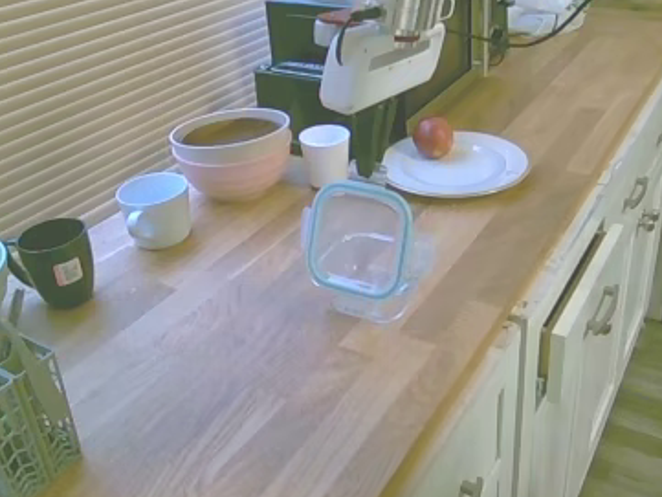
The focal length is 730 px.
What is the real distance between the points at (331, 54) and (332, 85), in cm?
3.0
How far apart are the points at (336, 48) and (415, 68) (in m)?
0.144
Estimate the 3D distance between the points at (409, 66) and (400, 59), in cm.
2.7
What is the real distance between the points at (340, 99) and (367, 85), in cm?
3.5
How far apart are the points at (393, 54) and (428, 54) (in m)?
0.082
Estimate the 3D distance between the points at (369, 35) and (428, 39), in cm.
13.5
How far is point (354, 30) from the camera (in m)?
0.685
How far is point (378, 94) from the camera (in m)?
0.741
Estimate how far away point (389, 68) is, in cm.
74.4
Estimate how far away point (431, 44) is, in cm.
81.9
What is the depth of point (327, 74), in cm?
69.9
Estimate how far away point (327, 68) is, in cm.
69.7
